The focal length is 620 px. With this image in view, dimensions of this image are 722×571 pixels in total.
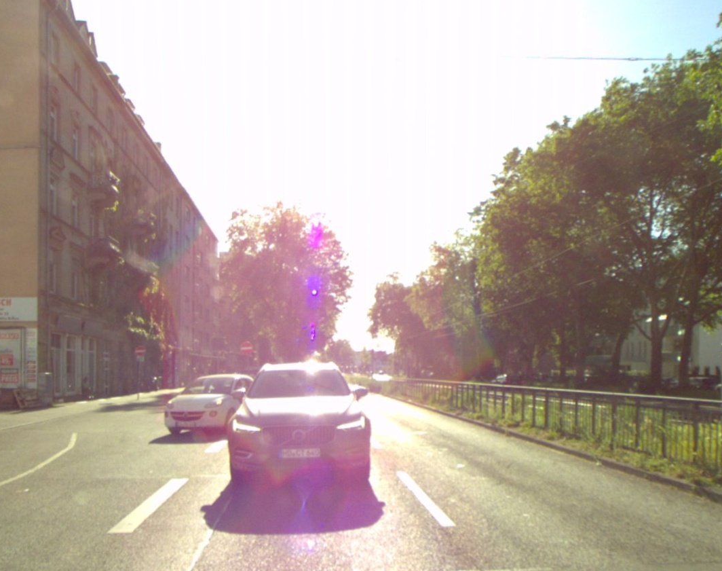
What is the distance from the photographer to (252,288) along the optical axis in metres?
61.0

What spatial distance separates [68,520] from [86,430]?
1147 centimetres

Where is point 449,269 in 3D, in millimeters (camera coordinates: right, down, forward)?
(10475, -1698, 78778)

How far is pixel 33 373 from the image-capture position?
82.2ft

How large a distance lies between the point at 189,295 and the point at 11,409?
36064 millimetres

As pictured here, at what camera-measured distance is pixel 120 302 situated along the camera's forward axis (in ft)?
119

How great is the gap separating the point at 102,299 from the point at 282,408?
91.7 feet

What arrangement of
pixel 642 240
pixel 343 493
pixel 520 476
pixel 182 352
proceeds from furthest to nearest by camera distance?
pixel 182 352 → pixel 642 240 → pixel 520 476 → pixel 343 493

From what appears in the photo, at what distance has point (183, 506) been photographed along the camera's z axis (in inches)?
289

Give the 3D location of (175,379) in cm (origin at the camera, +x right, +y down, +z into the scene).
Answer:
(-1631, 809, 5192)

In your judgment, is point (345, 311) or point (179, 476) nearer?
point (179, 476)

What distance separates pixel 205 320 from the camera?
66.7m

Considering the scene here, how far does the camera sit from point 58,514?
22.6 ft

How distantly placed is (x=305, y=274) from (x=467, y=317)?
2249 cm

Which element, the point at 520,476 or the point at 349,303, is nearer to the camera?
the point at 520,476

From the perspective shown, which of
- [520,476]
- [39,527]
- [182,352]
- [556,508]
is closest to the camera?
[39,527]

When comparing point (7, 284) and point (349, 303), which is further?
point (349, 303)

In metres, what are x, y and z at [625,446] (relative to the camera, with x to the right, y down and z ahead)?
(4.07, 2.51, 9.69)

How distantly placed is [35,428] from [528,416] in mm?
14478

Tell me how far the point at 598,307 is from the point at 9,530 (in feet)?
165

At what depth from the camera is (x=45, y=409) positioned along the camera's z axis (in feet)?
77.8

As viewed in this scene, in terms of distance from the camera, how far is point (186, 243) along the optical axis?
57.0 meters

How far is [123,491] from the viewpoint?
8.22 m
